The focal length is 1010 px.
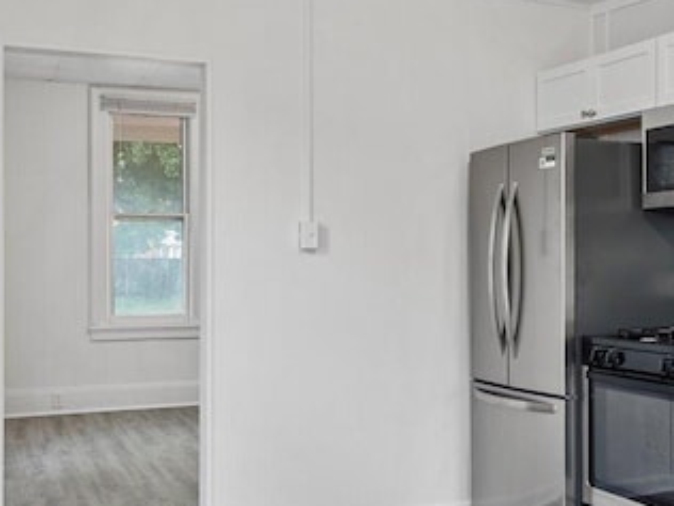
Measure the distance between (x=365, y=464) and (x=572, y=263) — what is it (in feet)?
4.60

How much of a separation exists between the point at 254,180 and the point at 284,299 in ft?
1.79

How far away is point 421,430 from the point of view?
15.5 feet

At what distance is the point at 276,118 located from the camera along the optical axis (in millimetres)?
4535

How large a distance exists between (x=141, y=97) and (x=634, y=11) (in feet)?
14.9

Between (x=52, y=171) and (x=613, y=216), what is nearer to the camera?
(x=613, y=216)

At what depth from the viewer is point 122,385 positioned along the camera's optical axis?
26.8 feet

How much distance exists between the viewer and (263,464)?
4.48 m

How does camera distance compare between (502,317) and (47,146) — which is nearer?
(502,317)

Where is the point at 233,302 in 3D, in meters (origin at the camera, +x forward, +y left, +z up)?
(4.46, 0.45, -0.22)

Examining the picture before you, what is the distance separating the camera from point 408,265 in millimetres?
4739

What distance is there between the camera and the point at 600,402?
12.7 ft

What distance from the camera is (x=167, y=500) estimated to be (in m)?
5.26

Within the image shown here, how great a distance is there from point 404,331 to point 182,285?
4.05 meters

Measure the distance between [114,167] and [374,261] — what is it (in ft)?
13.5

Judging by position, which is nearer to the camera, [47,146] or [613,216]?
[613,216]

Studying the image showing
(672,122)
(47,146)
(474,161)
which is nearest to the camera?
(672,122)

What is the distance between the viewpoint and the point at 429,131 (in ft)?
15.7

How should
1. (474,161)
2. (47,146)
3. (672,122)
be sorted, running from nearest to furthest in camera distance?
(672,122) → (474,161) → (47,146)

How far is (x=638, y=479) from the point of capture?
3.64 meters

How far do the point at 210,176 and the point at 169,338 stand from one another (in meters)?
4.07

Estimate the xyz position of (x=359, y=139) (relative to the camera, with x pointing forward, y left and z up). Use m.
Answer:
(4.67, -0.11, 0.52)

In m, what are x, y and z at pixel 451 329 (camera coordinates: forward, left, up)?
(4.79, -0.55, -0.37)
